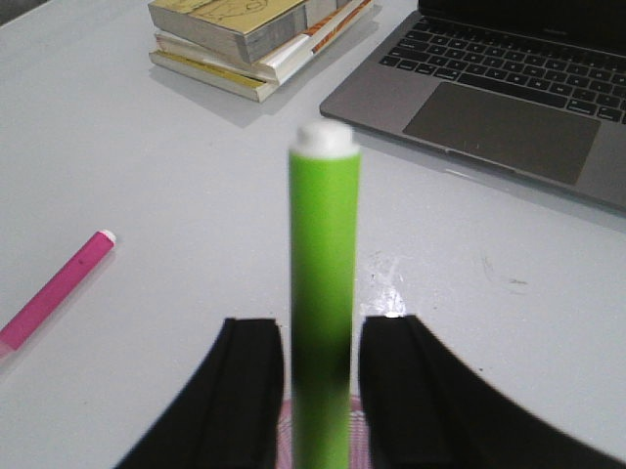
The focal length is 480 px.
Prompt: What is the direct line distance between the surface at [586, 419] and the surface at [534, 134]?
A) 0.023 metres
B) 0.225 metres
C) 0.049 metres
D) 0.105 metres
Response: B) 0.225 metres

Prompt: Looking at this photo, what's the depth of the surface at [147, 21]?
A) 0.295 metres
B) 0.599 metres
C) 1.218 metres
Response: B) 0.599 metres

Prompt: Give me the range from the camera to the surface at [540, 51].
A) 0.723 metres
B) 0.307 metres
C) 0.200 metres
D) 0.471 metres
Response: D) 0.471 metres

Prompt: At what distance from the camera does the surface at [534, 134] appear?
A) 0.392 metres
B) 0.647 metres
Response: A) 0.392 metres

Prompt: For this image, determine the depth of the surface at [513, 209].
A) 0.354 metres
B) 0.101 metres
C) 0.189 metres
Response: A) 0.354 metres

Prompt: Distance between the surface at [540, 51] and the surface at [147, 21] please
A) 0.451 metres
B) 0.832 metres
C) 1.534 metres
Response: A) 0.451 metres

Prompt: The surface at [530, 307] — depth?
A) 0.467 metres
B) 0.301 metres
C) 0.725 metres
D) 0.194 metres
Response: B) 0.301 metres

